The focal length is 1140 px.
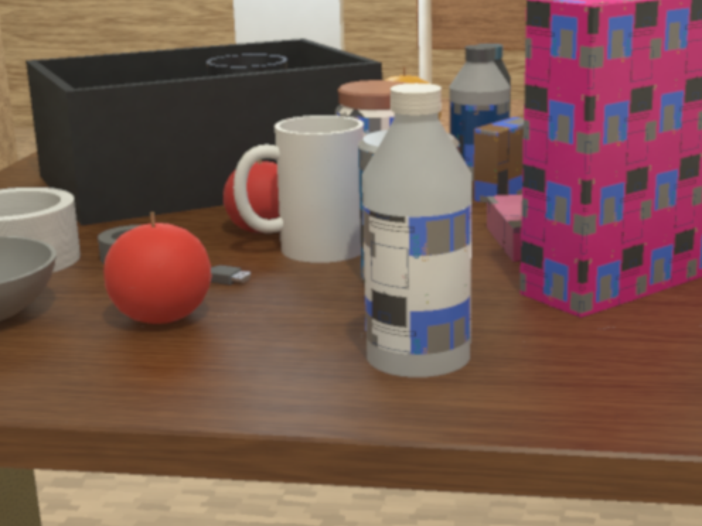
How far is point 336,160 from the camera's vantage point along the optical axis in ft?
2.916

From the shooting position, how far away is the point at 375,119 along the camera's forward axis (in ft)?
3.270

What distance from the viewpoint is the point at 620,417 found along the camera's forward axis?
63.9cm

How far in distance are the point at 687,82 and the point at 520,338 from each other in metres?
0.217

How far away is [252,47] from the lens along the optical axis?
1.246 meters

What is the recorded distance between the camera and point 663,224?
0.809 meters

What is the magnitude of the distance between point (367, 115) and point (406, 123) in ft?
1.088

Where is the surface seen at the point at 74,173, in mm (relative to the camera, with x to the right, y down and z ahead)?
(-243, -79, 1017)

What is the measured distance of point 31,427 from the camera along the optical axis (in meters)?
0.657

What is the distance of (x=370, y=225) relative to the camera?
687mm

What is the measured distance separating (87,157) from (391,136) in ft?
1.386

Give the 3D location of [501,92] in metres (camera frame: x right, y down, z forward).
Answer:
(0.148, -0.168, 1.116)

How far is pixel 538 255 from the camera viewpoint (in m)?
0.805

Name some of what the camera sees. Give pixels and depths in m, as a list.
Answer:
- bottle (416,242): 0.672 m
- box (634,139): 0.768 m
- mug (312,187): 0.894 m

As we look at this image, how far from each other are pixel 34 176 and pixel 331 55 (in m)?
0.333
